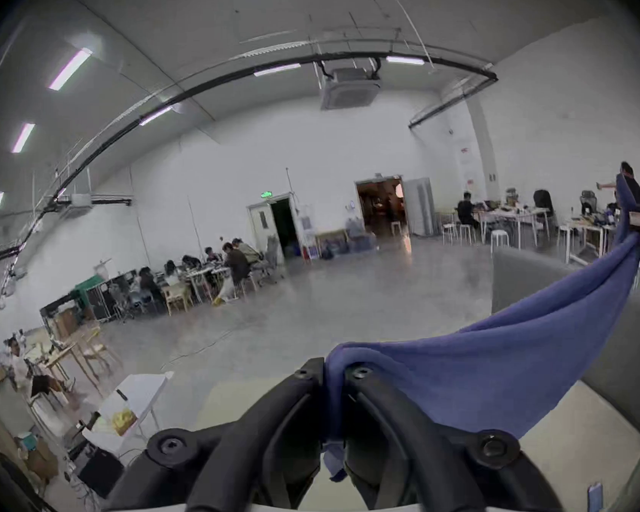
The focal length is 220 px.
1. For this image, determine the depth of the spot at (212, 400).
about 3.5 ft
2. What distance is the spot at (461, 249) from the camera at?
about 14.7 ft
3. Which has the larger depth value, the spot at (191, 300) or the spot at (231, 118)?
the spot at (231, 118)
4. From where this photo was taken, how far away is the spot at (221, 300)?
about 15.1 ft
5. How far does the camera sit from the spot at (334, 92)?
about 9.7 ft
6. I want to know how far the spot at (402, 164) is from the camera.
about 22.1 ft
